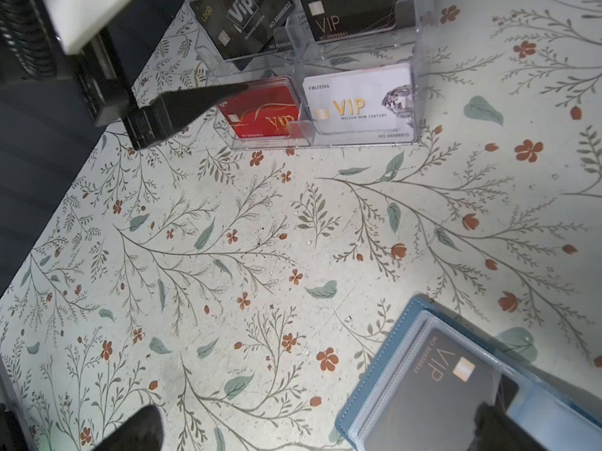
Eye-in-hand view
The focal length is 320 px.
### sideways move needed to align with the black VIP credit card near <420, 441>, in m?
Maybe 0.062 metres right.

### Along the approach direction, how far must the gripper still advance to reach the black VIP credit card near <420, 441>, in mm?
Close to 59 millimetres.

